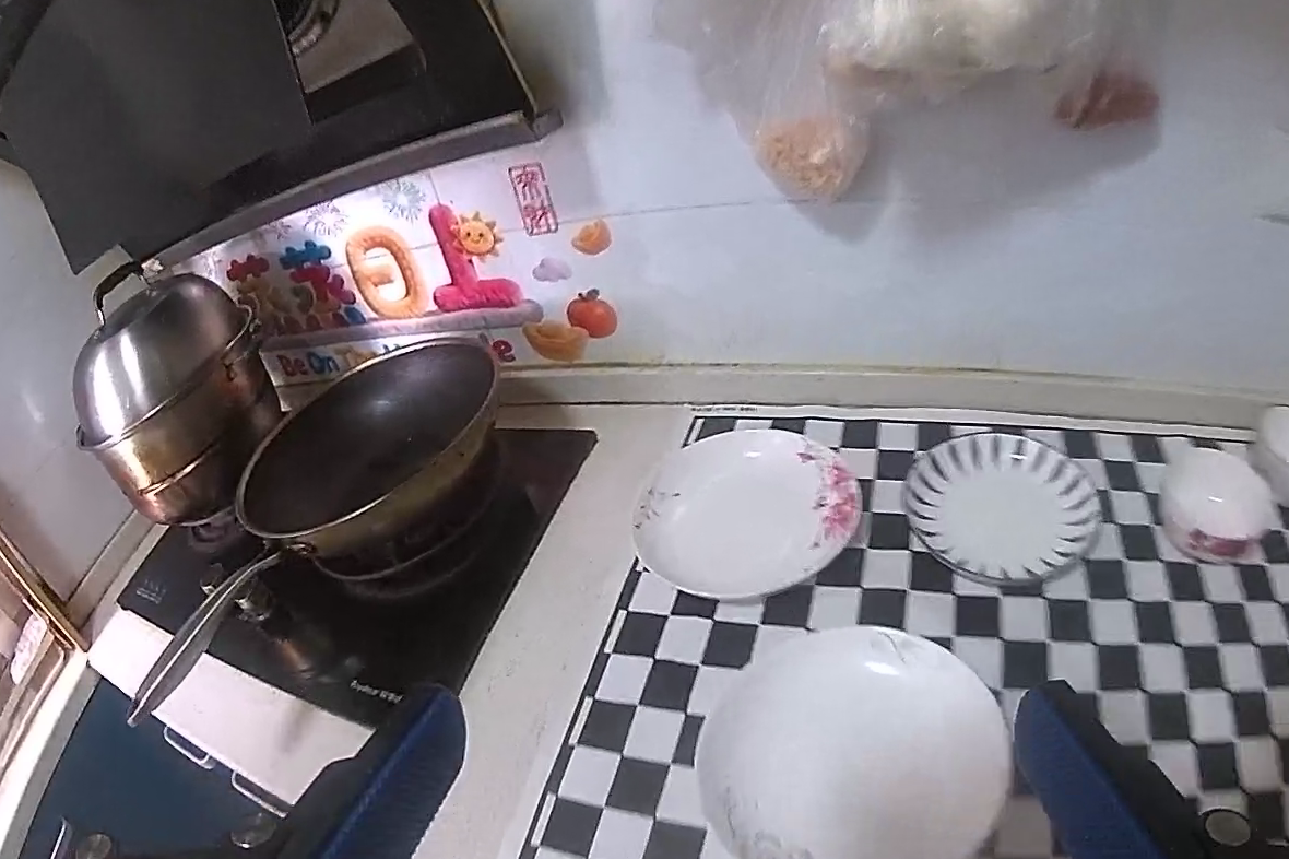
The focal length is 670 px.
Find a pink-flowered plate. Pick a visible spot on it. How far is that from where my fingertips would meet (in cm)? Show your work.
Where the fingertips would meet: pixel (732, 657), depth ≈ 13.1 cm
Pink-flowered plate: pixel (747, 512), depth ≈ 66.9 cm
Ahead = object depth - fingertip depth = 66.9 - 13.1 = 53.8 cm
Right of the fingertips ≈ 1.4 cm
Down from the fingertips ≈ -0.6 cm
Distance = √(ahead² + right² + down²) = √(53.8² + 1.4² + (-0.6)²) = 53.8 cm
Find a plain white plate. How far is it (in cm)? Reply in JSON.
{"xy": [854, 768], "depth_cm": 45.6}
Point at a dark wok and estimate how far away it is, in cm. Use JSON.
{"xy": [374, 446], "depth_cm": 69.1}
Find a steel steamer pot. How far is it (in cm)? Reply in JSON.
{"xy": [172, 391], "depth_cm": 55.6}
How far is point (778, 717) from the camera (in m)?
0.496
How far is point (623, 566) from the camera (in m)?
0.634
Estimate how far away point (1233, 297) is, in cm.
52.7
